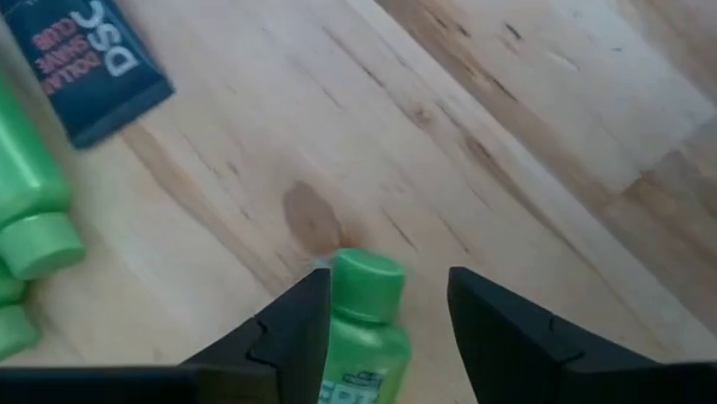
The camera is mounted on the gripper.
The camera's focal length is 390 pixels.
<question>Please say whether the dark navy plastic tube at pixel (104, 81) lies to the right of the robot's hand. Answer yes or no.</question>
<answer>No</answer>
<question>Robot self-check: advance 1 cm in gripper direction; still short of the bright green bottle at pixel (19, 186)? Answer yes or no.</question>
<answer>Yes</answer>
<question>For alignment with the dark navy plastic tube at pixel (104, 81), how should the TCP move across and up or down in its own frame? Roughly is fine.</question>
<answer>Move 10 cm to the left and 5 cm up.</answer>
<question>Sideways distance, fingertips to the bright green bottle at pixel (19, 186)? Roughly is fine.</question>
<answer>It comes to 13 cm to the left.</answer>
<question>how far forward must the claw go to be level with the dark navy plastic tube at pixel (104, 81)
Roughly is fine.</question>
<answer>Still 5 cm.</answer>
